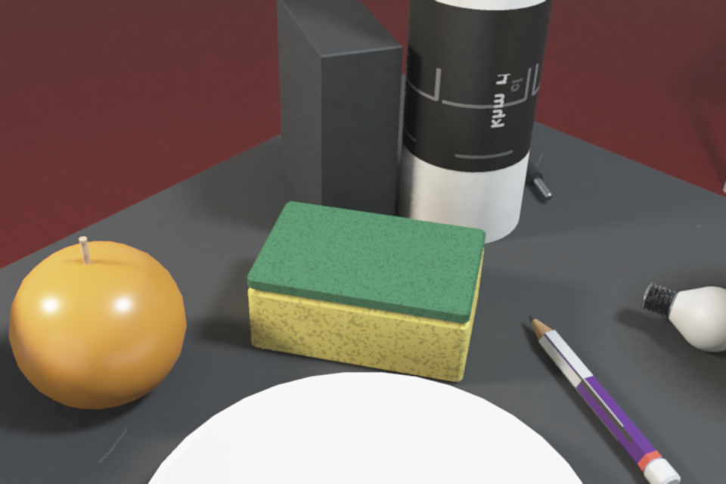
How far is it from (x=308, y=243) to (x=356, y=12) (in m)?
0.114

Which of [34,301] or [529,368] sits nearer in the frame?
[34,301]

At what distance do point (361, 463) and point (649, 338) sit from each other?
0.140m

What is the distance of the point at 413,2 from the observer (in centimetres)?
37.2

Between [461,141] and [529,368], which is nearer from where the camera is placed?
[529,368]

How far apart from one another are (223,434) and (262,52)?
2.114 m

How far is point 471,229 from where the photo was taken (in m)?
0.365

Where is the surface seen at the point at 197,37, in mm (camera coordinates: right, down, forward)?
(-444, -550, 2392)

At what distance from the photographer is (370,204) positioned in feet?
1.353

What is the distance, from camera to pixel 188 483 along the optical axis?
11.10 inches

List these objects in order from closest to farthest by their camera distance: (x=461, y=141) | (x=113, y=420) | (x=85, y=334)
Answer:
(x=85, y=334) → (x=113, y=420) → (x=461, y=141)

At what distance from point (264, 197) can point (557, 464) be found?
217mm

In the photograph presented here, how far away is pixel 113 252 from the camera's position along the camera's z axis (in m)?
0.315

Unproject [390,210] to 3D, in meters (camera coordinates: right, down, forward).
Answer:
(0.013, -0.015, 0.418)

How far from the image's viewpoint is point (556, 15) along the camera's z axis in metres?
2.580

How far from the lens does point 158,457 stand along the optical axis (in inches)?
12.27

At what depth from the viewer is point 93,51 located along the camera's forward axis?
2.302 meters

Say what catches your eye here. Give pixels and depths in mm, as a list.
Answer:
- sponge (367, 290): 331 mm
- box (339, 104): 376 mm
